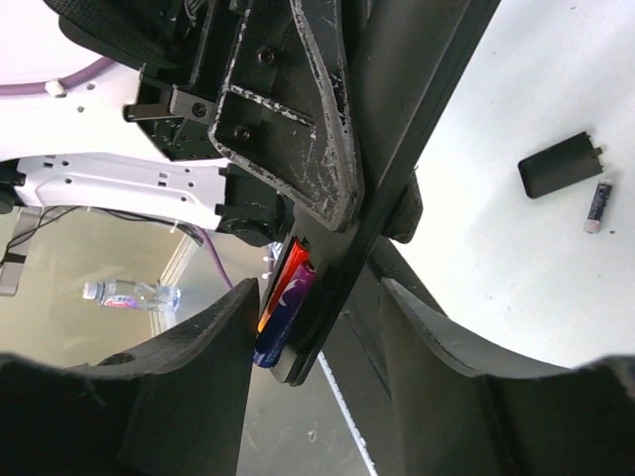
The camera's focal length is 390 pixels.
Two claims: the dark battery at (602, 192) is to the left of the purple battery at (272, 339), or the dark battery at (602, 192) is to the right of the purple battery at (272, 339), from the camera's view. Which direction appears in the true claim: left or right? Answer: right
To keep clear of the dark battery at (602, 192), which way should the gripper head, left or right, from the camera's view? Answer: left
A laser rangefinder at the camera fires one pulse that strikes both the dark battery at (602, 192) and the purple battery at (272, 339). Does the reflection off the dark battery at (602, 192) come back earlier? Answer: no
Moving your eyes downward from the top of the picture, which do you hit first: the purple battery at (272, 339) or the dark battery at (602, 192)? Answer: the dark battery
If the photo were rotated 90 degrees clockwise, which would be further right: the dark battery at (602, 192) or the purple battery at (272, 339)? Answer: the dark battery
